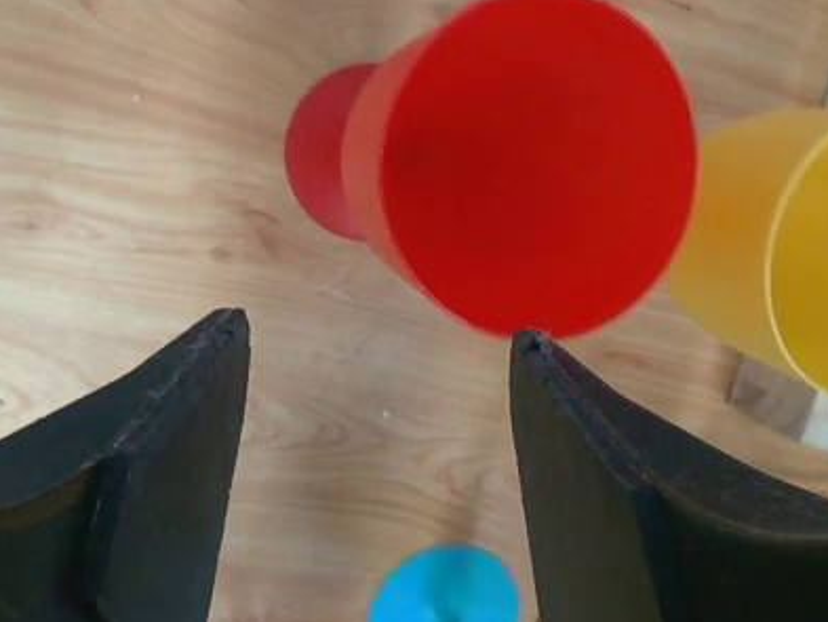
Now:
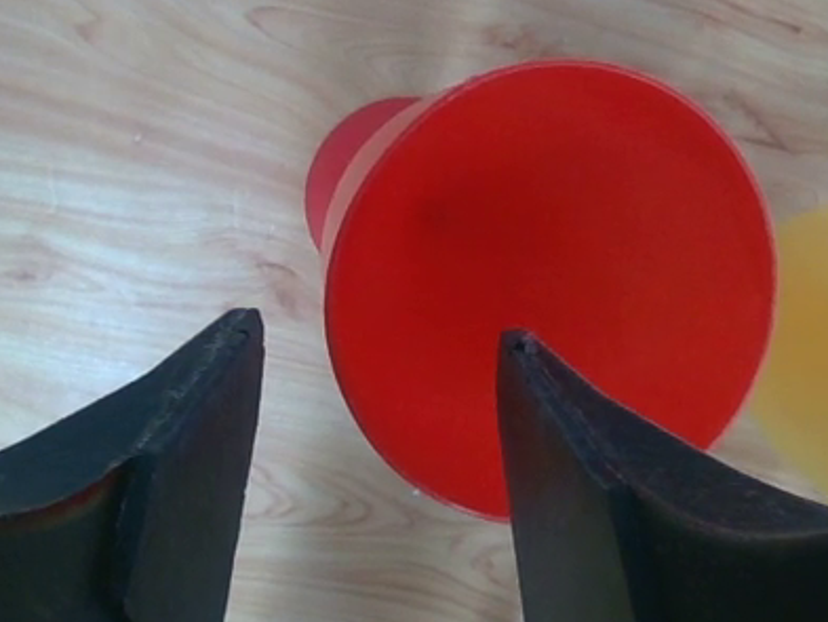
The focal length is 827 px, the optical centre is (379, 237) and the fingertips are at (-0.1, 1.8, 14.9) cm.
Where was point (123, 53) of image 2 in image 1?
[121, 23]
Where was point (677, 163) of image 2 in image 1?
[623, 75]
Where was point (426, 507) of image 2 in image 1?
[396, 427]
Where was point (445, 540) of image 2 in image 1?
[413, 457]
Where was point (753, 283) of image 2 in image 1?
[681, 180]
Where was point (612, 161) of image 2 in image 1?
[571, 79]
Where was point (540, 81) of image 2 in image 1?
[522, 9]
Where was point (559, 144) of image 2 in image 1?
[529, 68]
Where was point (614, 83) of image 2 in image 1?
[580, 8]
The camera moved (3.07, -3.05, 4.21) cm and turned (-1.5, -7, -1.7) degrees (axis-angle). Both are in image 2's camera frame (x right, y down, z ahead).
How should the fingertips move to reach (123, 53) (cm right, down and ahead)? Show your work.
Same point in image 1: (121, 23)
Lens distortion: small
Without the rotation = (121, 23) rotated by (1.5, 7, 1.7) degrees = (233, 0)
Disparity in x = 233 - 123 = 110 px
Pixels from centre = 233 - 379 = -146 px
Depth = (focal length * move right - pixels from centre * move ahead) / disparity = (827 * 3.07 - (-146) * 4.21) / 110 = (2538.89 - (-614.66)) / 110 = 3153.55 / 110 = 28.7 cm
Right of the camera = (x - centre x) * depth / focal length = (123 - 379) * 28.7 / 827 = -8.9 cm
Down from the camera = (y - centre y) * depth / focal length = (53 - 237) * 28.7 / 827 = -6.4 cm
From the fingertips = (right, down, depth) - fingertips = (-8.9, -6.4, 28.7) - (-0.1, 1.8, 14.9) = (-8.8, -8.2, 13.8) cm
Between the fingers? no
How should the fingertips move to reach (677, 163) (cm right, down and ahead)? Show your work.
Same point in image 1: (623, 75)
Lens distortion: small
Without the rotation = (623, 75) rotated by (1.5, 7, 1.7) degrees = (745, 54)
Disparity in y = 54 - 163 = -109 px
Pixels from centre = 54 - 237 = -183 px
Depth = (focal length * move down - pixels from centre * move ahead) / disparity = (827 * (-3.05) - (-183) * 4.21) / (-109) = (-2522.35 - (-770.43)) / (-109) = -1751.92 / (-109) = 16.1 cm
Right of the camera = (x - centre x) * depth / focal length = (677 - 379) * 16.1 / 827 = 5.8 cm
Down from the camera = (y - centre y) * depth / focal length = (163 - 237) * 16.1 / 827 = -1.4 cm
From the fingertips = (right, down, depth) - fingertips = (5.8, -1.4, 16.1) - (-0.1, 1.8, 14.9) = (5.9, -3.2, 1.2) cm
Between the fingers? no
